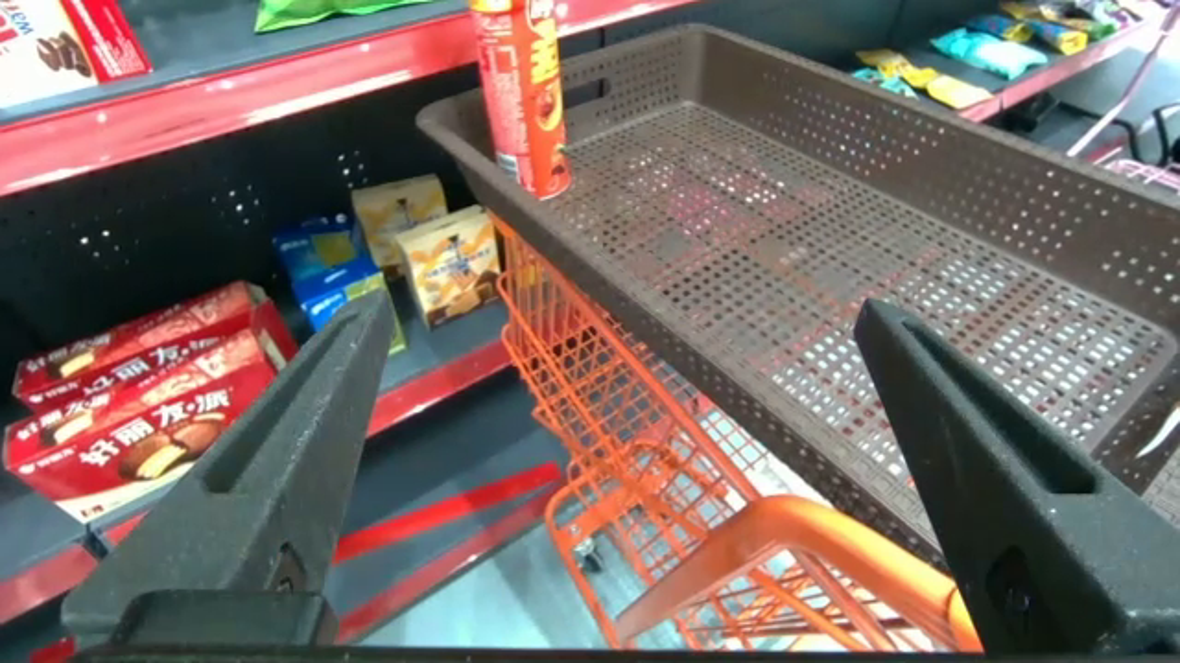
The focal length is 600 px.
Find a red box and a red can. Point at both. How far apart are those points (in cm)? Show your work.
Red box: pixel (113, 358), depth ≈ 63.9 cm
Red can: pixel (506, 48), depth ≈ 45.7 cm
Offset in the image plane ≈ 50.9 cm
Depth offset = 63.9 - 45.7 = 18.2 cm
Distance = sqrt(offset in the image plane^2 + depth offset^2) = sqrt(50.9^2 + 18.2^2) = 54.1 cm
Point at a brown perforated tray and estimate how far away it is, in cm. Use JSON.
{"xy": [780, 196], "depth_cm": 54.7}
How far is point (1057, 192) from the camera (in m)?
0.441
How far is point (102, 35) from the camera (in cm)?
40.9
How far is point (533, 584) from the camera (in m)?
1.060
